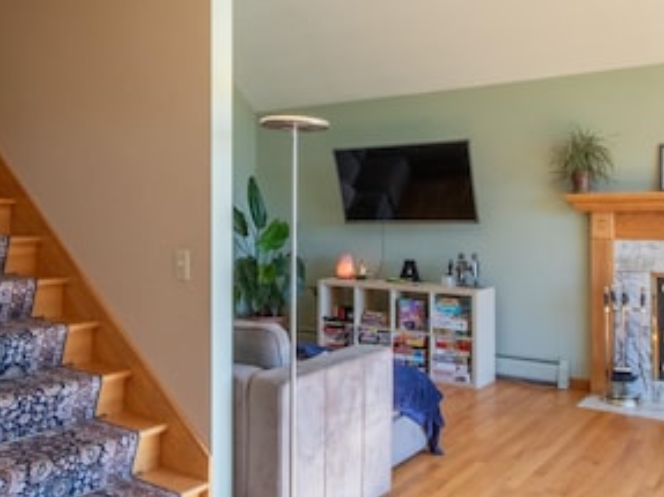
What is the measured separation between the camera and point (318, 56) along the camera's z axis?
6113mm

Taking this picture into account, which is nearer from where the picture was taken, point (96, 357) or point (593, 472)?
point (96, 357)

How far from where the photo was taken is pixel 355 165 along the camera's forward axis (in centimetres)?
656

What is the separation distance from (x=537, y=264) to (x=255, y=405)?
3702 mm

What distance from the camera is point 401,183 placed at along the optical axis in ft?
20.8

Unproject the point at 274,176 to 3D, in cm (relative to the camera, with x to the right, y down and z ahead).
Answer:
(-64, -77, 733)

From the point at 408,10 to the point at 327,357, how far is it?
10.3ft

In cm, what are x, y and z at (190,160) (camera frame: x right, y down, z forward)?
(-58, -36, 274)

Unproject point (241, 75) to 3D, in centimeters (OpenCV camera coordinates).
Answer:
(-89, -169, 660)

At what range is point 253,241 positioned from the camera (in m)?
7.06

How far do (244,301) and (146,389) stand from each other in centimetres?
372

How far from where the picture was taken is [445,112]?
624 centimetres

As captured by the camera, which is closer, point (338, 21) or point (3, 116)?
point (3, 116)

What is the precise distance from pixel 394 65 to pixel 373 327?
2322 mm

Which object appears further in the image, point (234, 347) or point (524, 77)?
point (524, 77)

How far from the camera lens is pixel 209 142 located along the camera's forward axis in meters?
2.67

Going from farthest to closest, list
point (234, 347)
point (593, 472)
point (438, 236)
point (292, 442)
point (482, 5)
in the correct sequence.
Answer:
point (438, 236)
point (482, 5)
point (593, 472)
point (234, 347)
point (292, 442)

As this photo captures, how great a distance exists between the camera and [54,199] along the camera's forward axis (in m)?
3.37

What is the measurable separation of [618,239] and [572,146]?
0.77 meters

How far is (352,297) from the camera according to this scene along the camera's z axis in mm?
6751

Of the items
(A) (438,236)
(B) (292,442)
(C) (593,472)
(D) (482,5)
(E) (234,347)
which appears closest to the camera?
(B) (292,442)

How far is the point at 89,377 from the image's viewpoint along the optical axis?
287 centimetres

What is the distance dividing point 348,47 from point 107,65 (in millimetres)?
3236
